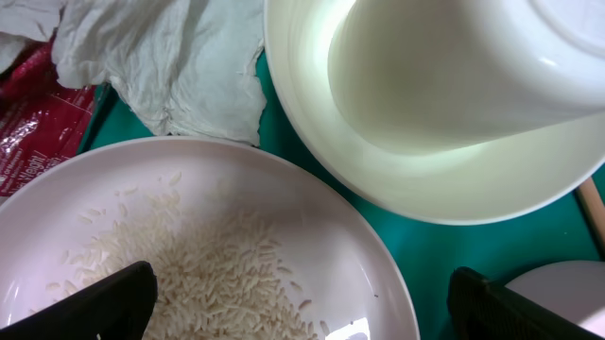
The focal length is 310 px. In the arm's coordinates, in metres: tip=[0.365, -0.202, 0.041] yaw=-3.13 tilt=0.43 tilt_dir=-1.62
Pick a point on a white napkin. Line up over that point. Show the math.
White napkin: at (173, 50)
Going straight down, the gripper lands at: (297, 243)
Gap right in the picture ≈ -0.046 m
Gap up in the picture ≈ 0.077 m
Picture right, in the arm's axes = (cos(yaw), sin(yaw)) = (cos(-3.13), sin(-3.13)) = (-1.000, -0.012)
Picture up, in the arm's axes = (-sin(yaw), cos(yaw)) = (0.012, -1.000)
Move = gap right * picture right + gap up * picture up = -0.046 * (-1.000, -0.012) + 0.077 * (0.012, -1.000) = (0.047, -0.076) m
New position = tip + move = (0.365, -0.202) + (0.047, -0.076) = (0.412, -0.278) m
Distance to move = sqrt(0.047^2 + (-0.076)^2) = 0.089 m
Already lined up (within 0.02 m)? 0.089 >= 0.02, so no
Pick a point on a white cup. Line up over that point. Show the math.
White cup: at (458, 74)
Going straight down, the gripper lands at: (297, 243)
Gap right in the picture ≈ 0.035 m
Gap up in the picture ≈ 0.057 m
Picture right, in the arm's axes = (cos(yaw), sin(yaw)) = (cos(-3.13), sin(-3.13)) = (-1.000, -0.012)
Picture up, in the arm's axes = (-sin(yaw), cos(yaw)) = (0.012, -1.000)
Move = gap right * picture right + gap up * picture up = 0.035 * (-1.000, -0.012) + 0.057 * (0.012, -1.000) = (-0.034, -0.057) m
New position = tip + move = (0.365, -0.202) + (-0.034, -0.057) = (0.331, -0.259) m
Distance to move = sqrt((-0.034)^2 + (-0.057)^2) = 0.066 m
Already lined up (within 0.02 m)? 0.066 >= 0.02, so no
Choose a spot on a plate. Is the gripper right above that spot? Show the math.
Plate: at (335, 254)
Going straight down, the gripper lands at: (297, 243)
Gap right in the picture ≈ 0.017 m
Gap up in the picture ≈ -0.004 m
Picture right, in the arm's axes = (cos(yaw), sin(yaw)) = (cos(-3.13), sin(-3.13)) = (-1.000, -0.012)
Picture up, in the arm's axes = (-sin(yaw), cos(yaw)) = (0.012, -1.000)
Move = gap right * picture right + gap up * picture up = 0.017 * (-1.000, -0.012) + (-0.004) * (0.012, -1.000) = (-0.017, 0.004) m
New position = tip + move = (0.365, -0.202) + (-0.017, 0.004) = (0.348, -0.198) m
Distance to move = sqrt((-0.017)^2 + 0.004^2) = 0.017 m
Lined up (within 0.02 m)? 0.017 < 0.02, so yes
